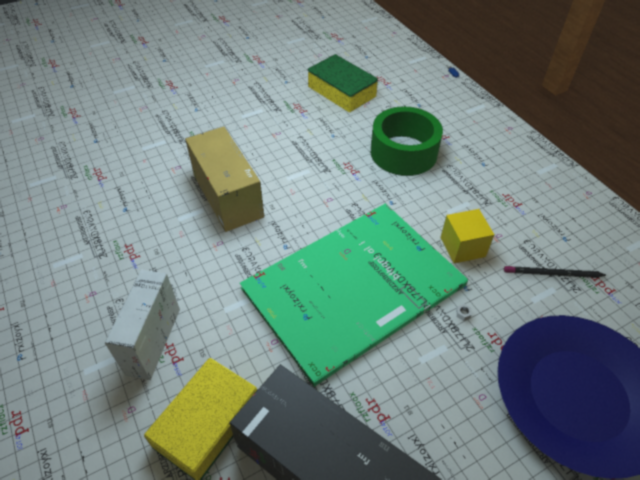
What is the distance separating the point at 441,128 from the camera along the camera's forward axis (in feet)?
2.543

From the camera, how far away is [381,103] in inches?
35.11

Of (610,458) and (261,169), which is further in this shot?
(261,169)

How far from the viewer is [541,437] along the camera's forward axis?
525mm

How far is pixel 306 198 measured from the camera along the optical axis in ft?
2.465

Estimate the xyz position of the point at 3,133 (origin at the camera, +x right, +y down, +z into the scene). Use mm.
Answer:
(-495, -167, 840)

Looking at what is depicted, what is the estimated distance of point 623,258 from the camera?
2.248 feet

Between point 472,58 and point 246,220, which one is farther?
point 472,58

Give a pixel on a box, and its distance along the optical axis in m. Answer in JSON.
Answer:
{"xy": [143, 325], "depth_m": 0.538}

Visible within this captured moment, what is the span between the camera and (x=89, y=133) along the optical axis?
0.840 meters

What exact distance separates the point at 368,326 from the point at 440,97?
472 millimetres

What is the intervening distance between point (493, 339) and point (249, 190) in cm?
34.2

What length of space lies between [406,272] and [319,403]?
224 millimetres

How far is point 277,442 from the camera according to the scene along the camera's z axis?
18.50 inches

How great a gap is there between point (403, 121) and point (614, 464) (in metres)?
0.520

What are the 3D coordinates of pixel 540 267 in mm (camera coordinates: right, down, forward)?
(278, 35, 676)

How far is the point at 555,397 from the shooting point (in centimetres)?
56.2
